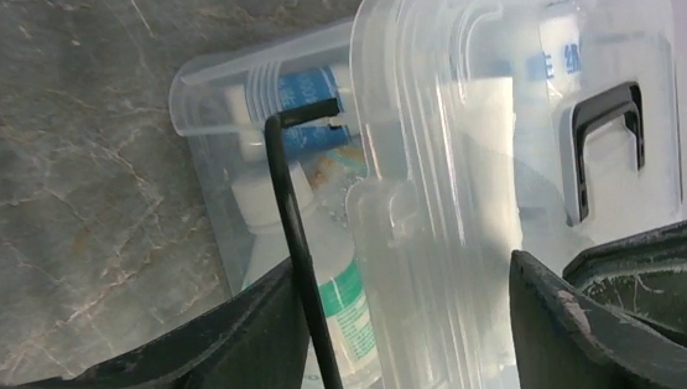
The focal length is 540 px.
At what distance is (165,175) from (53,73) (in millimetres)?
50

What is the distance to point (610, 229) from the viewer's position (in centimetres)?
20.0

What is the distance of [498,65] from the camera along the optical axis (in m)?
0.14

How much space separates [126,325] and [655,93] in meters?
0.25

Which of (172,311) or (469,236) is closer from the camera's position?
(469,236)

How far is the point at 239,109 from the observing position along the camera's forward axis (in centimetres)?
18.9

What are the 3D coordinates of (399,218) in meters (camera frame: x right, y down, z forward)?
(0.014, 0.006, 0.128)

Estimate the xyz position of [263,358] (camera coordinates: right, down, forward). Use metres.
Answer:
(-0.014, 0.030, 0.101)

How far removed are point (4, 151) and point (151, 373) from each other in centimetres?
14.0

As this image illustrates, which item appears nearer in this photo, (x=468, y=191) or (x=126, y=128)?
(x=468, y=191)

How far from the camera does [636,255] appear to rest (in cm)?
15.0

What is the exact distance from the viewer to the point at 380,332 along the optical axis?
14.3 centimetres

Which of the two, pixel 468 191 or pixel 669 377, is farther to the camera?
pixel 468 191

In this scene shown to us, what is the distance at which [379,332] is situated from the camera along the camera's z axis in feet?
0.47

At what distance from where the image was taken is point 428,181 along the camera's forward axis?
12.7cm

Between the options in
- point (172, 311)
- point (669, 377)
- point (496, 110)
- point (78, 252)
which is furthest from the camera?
point (172, 311)

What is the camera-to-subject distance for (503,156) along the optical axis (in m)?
0.14

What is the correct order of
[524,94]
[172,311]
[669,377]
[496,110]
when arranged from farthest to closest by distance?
[172,311], [524,94], [496,110], [669,377]

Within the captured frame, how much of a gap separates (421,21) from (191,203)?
0.450ft

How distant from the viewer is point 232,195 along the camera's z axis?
23.8 centimetres

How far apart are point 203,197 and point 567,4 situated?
0.16m

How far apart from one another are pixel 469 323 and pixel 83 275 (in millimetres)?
137

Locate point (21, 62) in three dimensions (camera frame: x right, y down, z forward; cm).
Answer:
(-10.2, -4.2, 18.6)
